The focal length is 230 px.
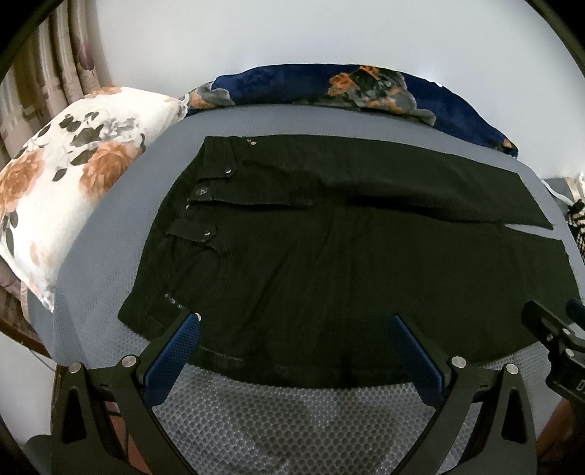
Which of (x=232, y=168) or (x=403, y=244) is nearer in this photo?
(x=403, y=244)

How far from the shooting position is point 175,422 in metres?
0.13

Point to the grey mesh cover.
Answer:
(292, 420)

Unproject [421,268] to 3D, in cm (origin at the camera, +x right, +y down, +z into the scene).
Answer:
(13.6, 2.4, 21.2)

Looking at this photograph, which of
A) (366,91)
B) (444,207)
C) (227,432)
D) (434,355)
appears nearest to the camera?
(434,355)

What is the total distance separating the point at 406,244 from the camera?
230 millimetres

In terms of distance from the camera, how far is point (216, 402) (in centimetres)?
14.6

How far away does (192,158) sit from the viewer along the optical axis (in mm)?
359

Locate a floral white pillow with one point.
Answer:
[62,175]

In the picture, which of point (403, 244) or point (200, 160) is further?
point (200, 160)

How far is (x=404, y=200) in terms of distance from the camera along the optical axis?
0.25 m

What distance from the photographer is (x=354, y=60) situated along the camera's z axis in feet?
1.43

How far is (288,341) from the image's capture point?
0.572 ft

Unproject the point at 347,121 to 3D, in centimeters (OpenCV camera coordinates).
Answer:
(12.0, -27.3, 43.1)

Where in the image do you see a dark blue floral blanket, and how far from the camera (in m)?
(329, 88), 0.440 m

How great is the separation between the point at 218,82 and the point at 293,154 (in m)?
0.40

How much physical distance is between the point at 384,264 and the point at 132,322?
0.26 metres

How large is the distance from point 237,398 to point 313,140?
0.38m

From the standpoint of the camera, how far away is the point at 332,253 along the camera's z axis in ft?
0.74

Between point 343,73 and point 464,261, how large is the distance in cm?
48.4
